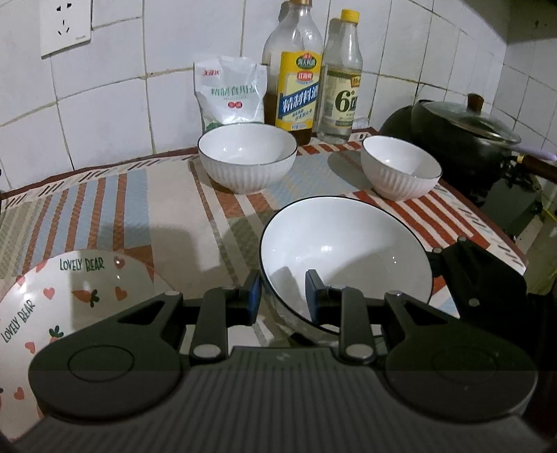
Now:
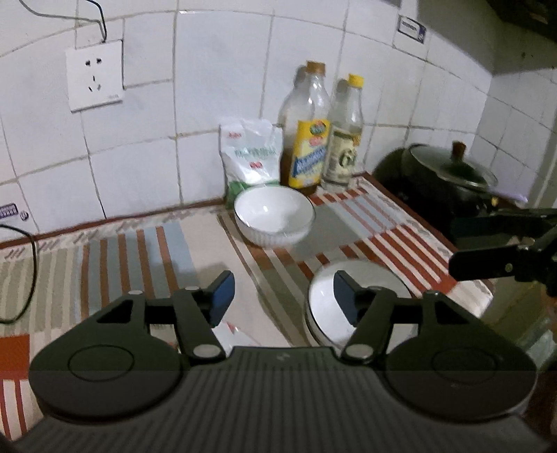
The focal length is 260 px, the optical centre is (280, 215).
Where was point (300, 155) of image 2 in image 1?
[286, 92]
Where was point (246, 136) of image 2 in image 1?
[224, 74]
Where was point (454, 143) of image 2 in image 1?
[470, 95]
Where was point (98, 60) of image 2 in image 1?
[69, 4]
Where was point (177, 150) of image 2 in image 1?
[147, 90]
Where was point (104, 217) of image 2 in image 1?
[73, 169]
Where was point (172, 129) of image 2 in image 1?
[141, 68]
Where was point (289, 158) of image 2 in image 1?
[275, 97]
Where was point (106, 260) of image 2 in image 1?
[62, 210]
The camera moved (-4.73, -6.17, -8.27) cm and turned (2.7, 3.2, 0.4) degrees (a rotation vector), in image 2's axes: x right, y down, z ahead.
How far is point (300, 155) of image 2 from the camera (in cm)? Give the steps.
Same point in image 1: (286, 92)
Lens distortion: too large to triangulate
Estimated depth ≈ 45.0 cm
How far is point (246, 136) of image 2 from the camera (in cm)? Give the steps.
Same point in image 1: (224, 74)
Lens distortion: too large to triangulate
Estimated depth ≈ 43.8 cm
